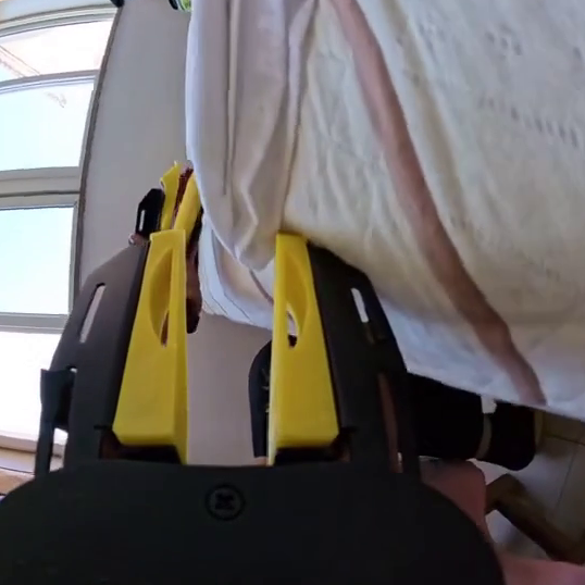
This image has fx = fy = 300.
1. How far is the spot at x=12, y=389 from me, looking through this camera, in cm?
94.7 centimeters
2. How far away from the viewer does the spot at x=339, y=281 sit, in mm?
97 millimeters
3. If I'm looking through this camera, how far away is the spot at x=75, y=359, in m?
0.064 meters
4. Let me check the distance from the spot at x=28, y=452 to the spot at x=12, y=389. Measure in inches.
12.1 inches
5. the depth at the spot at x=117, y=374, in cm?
6.3 centimeters
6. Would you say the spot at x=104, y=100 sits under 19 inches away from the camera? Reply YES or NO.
NO
